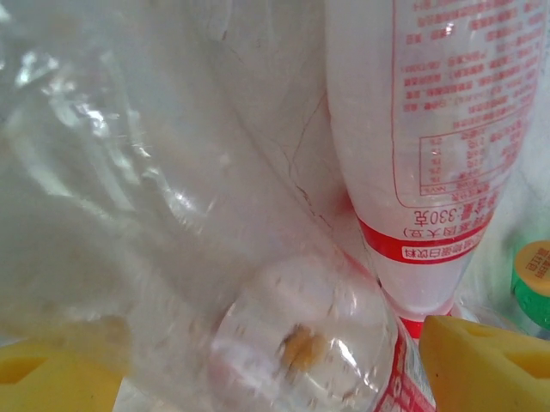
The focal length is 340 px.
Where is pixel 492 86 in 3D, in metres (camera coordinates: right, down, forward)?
(0.052, -0.028, 0.078)

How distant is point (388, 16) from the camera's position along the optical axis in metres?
0.072

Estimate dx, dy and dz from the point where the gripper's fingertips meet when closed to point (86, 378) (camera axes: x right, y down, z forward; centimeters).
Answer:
(-4.2, 0.3, -1.8)

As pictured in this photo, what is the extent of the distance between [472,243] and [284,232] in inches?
2.52

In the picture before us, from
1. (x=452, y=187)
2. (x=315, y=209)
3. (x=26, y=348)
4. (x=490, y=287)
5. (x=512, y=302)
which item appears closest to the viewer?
(x=26, y=348)

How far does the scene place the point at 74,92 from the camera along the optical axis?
0.082 metres

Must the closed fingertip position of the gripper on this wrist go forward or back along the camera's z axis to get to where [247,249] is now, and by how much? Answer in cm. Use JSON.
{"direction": "forward", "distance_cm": 2.9}

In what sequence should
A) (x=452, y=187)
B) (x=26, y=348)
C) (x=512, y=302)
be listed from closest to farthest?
(x=26, y=348)
(x=452, y=187)
(x=512, y=302)

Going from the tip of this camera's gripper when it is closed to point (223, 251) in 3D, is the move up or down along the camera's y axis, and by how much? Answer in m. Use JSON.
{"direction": "up", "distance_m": 0.020}

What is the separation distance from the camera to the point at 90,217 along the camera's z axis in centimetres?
9.3

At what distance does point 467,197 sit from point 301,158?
0.177 feet

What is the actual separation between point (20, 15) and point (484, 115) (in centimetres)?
10.9

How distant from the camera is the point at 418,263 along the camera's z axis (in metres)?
0.114

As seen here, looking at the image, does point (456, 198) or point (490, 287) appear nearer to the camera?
point (456, 198)

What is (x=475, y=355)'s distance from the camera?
0.069m

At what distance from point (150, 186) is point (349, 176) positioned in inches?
2.39

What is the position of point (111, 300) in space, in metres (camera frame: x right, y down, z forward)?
(-0.049, 0.029, 0.103)

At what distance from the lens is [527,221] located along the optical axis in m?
0.231

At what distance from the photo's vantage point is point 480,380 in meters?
0.068

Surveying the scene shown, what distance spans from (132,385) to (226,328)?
3.7 cm

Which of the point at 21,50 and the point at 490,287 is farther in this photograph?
the point at 490,287

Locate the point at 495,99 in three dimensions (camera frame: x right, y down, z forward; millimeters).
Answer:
(54, -26, 80)

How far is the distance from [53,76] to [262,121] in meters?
0.057

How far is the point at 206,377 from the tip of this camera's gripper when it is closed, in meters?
0.054

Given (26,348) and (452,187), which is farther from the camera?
(452,187)

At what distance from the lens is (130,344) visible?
11.0cm

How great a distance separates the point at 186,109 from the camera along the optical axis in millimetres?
96
